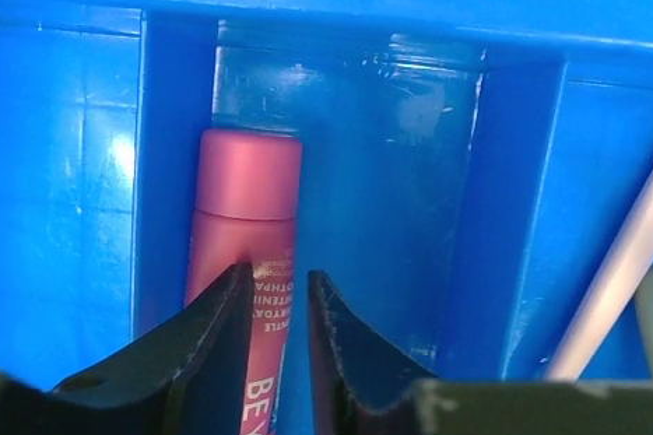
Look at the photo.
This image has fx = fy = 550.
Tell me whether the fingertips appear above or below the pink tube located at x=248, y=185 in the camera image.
below
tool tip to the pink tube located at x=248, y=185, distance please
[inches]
around 1.1 inches
